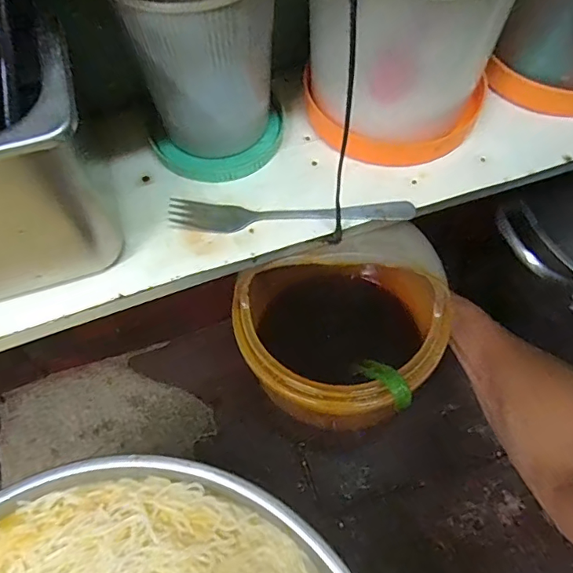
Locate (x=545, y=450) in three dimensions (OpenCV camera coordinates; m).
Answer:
(0.178, 0.112, 0.333)

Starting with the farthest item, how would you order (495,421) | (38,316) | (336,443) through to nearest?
(336,443)
(495,421)
(38,316)

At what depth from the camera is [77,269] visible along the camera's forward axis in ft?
1.048

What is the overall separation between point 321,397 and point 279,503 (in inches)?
3.77

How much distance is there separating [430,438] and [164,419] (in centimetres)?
33.7

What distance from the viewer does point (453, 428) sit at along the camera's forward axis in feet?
1.931

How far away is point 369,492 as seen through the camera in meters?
0.585

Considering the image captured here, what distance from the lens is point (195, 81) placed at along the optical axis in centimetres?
29.4

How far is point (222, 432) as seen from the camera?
2.041 ft

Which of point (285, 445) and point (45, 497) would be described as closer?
point (45, 497)

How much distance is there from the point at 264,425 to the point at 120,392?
0.652 feet

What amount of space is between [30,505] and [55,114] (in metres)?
0.376

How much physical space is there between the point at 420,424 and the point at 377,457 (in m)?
0.066

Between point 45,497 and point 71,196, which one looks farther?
point 45,497

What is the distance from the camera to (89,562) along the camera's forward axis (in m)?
0.399

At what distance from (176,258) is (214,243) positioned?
28 mm

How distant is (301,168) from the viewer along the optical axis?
37.0 cm

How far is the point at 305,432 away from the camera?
0.610 meters

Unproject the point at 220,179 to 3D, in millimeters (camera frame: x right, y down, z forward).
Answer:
(-50, -81, 368)

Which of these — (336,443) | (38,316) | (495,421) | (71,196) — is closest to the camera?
(71,196)

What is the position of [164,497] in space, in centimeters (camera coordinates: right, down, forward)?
(-10.8, 18.6, 42.7)

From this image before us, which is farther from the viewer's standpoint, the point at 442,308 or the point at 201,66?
the point at 442,308

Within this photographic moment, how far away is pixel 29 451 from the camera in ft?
2.029
